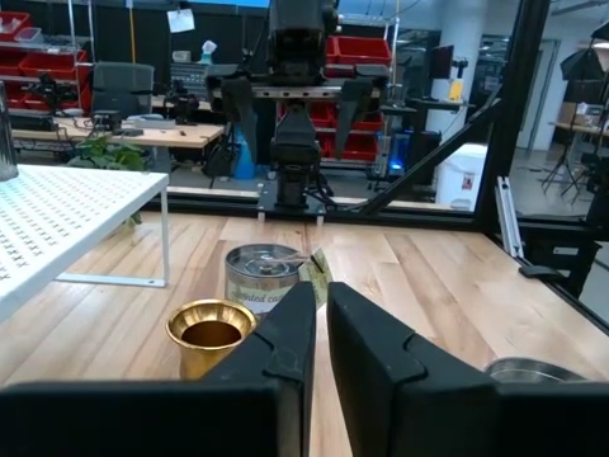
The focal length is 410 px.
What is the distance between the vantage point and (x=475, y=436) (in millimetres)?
39

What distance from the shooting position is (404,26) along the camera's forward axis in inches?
167.23

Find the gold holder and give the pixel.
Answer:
[213,333]

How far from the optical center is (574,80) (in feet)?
12.965

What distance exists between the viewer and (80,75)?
4272 mm

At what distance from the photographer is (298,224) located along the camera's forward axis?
2.442 feet

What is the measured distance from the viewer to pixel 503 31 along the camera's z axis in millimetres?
4005

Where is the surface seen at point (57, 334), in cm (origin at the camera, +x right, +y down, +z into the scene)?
(-24.0, 10.3, 38.5)

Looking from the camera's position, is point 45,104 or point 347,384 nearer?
point 347,384

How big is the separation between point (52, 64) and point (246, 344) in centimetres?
520.4

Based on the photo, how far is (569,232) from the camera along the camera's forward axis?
0.777m

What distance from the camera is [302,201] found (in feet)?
2.500

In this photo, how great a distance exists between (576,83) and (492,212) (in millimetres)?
4097

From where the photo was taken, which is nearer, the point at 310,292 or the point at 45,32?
the point at 310,292

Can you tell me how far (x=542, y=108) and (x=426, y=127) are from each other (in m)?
1.389

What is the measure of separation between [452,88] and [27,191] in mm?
3714

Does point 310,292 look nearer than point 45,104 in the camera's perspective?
Yes

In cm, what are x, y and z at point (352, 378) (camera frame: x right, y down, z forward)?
(0.9, 3.0, 8.2)
